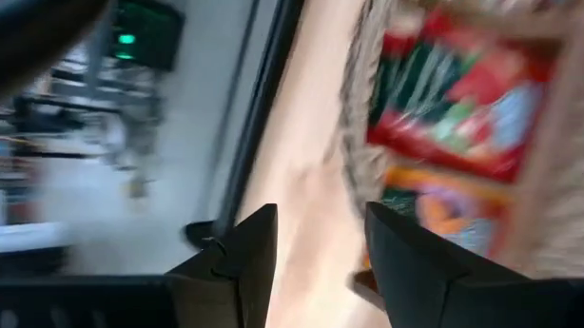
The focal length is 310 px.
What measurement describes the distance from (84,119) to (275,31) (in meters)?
3.029

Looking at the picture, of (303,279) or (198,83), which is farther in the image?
(198,83)

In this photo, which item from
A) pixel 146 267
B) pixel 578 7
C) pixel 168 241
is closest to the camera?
pixel 578 7

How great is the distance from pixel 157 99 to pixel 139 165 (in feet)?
2.236

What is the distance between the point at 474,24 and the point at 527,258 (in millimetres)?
136

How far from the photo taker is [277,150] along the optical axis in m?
0.342

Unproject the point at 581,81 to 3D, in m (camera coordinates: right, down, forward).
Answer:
(0.122, -0.035, 0.127)

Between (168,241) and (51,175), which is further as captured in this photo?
(51,175)

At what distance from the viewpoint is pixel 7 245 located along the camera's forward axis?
3539 mm

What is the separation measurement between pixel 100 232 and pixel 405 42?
14.335 ft

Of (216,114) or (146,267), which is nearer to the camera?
(216,114)

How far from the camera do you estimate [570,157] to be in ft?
0.536

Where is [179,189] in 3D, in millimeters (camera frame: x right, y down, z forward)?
(-864, 197, 2369)

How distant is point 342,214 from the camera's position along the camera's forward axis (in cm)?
27.7

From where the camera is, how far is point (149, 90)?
8.765 feet

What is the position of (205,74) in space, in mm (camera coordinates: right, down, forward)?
(-583, -606, 2091)

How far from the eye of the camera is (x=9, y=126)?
2407 mm

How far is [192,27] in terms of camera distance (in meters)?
2.231

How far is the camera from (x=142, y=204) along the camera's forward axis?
9.548ft

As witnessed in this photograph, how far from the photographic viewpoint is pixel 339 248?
27.9 centimetres

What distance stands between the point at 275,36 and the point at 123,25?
2241 mm

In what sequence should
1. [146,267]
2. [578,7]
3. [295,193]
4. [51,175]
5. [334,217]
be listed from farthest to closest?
1. [51,175]
2. [146,267]
3. [295,193]
4. [334,217]
5. [578,7]

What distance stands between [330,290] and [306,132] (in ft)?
0.501
